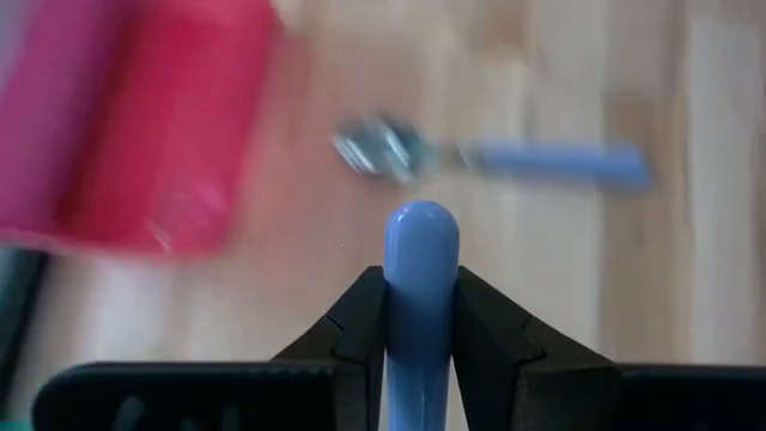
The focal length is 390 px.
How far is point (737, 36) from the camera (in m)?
0.212
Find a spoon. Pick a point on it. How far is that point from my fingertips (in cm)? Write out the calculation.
Where the fingertips would meet: at (421, 286), depth ≈ 11.0 cm
Spoon: at (381, 145), depth ≈ 21.3 cm
Ahead = object depth − fingertip depth = 21.3 − 11.0 = 10.3 cm
Right of the fingertips ≈ -1.3 cm
Down from the fingertips ≈ -5.9 cm
Total distance = √(ahead² + right² + down²) = √(10.3² + (-1.3)² + (-5.9)²) = 11.9 cm
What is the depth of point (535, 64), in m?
0.227
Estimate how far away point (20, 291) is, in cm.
23.4
